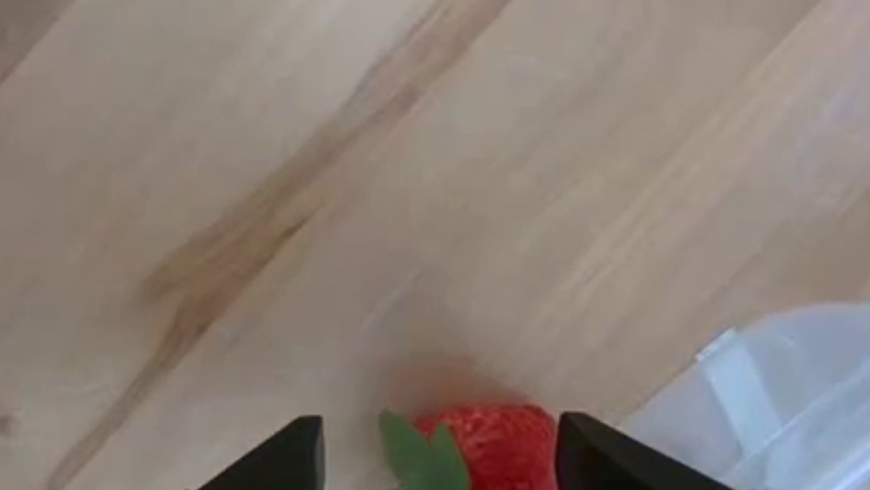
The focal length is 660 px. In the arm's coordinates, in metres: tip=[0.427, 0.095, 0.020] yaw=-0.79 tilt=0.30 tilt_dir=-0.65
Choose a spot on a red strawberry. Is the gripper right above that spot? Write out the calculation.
Red strawberry: at (505, 476)
Where the gripper would land: (390, 384)
Gap right in the picture ~ 0.020 m
Gap up in the picture ~ -0.017 m
Picture right, in the arm's axes = (cos(yaw), sin(yaw)) = (cos(-0.79), sin(-0.79)) = (0.704, -0.710)
Picture up, in the arm's axes = (-sin(yaw), cos(yaw)) = (0.710, 0.704)
Move = gap right * picture right + gap up * picture up = 0.020 * (0.704, -0.710) + (-0.017) * (0.710, 0.704) = (0.002, -0.026) m
Goal = tip + move = (0.427, 0.095) + (0.002, -0.026) = (0.429, 0.069) m
Length of the move = sqrt(0.002**2 + (-0.026)**2) = 0.026 m
Lined up (within 0.02 m)? 0.026 >= 0.02, so no
